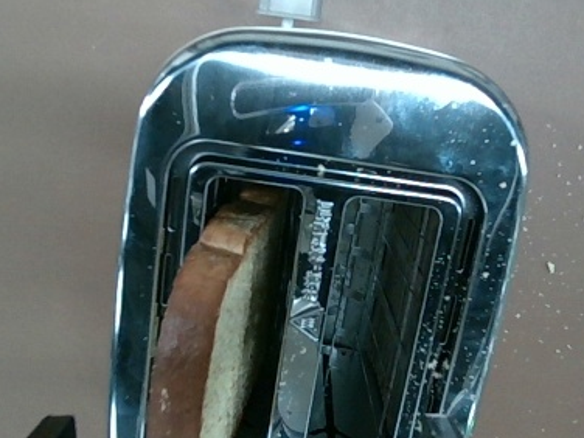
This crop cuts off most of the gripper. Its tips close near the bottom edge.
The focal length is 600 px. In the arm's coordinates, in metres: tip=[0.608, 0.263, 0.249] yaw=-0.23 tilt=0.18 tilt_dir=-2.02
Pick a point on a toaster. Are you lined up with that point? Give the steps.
Toaster: at (314, 306)
Where the gripper would land: (270, 296)
Offset right in the image ≈ 0.018 m
Offset up in the image ≈ 0.002 m
Image right, in the arm's axes = (cos(yaw), sin(yaw)) = (cos(-0.23), sin(-0.23)) = (0.974, -0.228)
Image up, in the arm's axes = (-sin(yaw), cos(yaw)) = (0.228, 0.974)
Move = offset right · image right + offset up · image up = 0.018 · (0.974, -0.228) + 0.002 · (0.228, 0.974) = (0.018, -0.002) m
New position = tip + move = (0.608, 0.263) + (0.018, -0.002) = (0.626, 0.261) m
Length of the move = √(0.018² + (-0.002)²) = 0.018 m
Lined up (within 0.02 m)? 0.018 < 0.02, so yes
